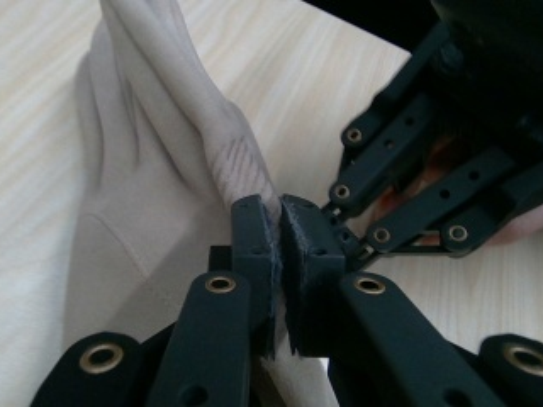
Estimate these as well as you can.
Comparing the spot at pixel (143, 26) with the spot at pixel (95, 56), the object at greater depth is the spot at pixel (95, 56).
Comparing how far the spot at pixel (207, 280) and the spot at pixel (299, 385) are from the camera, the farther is the spot at pixel (299, 385).
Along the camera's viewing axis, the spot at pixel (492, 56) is 11.6 centimeters out.
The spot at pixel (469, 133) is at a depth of 13.3 centimeters.
